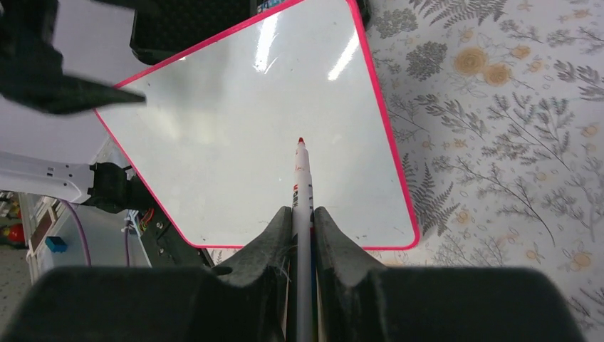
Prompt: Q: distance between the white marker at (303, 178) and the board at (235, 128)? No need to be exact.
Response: 24 cm.

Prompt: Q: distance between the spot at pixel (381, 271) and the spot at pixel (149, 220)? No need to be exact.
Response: 75 cm.

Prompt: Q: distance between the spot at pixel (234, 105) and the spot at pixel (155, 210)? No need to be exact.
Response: 45 cm.

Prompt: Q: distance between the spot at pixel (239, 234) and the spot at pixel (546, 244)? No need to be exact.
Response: 40 cm.

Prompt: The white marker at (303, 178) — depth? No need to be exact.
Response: 15 cm.

